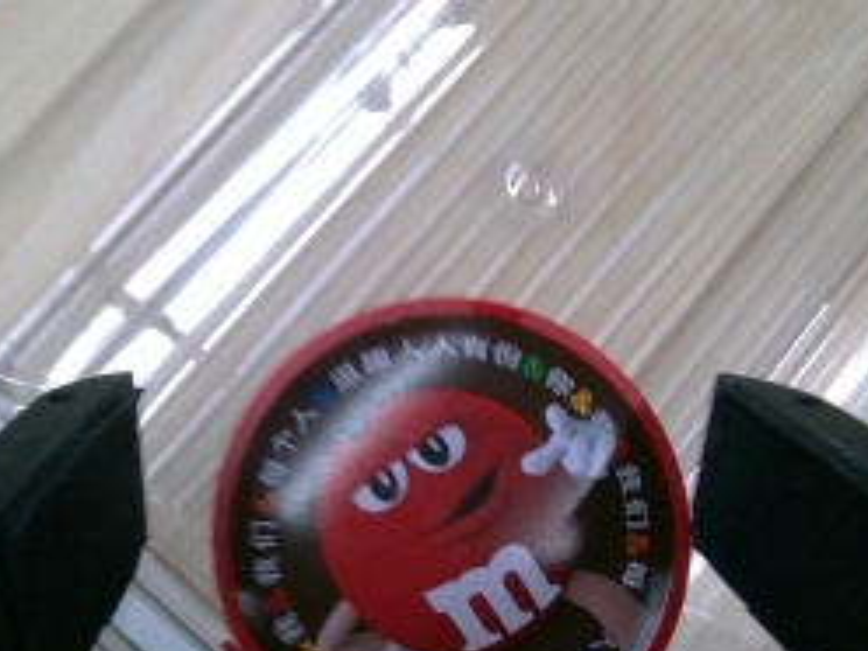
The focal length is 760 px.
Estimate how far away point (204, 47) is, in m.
0.201
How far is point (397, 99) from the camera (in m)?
0.198
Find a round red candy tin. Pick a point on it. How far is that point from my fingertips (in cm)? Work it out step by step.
Where the fingertips would meet: pixel (435, 433), depth ≈ 11.2 cm
Round red candy tin: pixel (453, 516), depth ≈ 8.6 cm
Ahead = object depth - fingertip depth = 8.6 - 11.2 = -2.6 cm
Right of the fingertips ≈ 0.0 cm
Down from the fingertips ≈ 0.9 cm
Total distance = √(ahead² + right² + down²) = √((-2.6)² + 0.0² + 0.9²) = 2.8 cm
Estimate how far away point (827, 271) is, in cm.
18.9
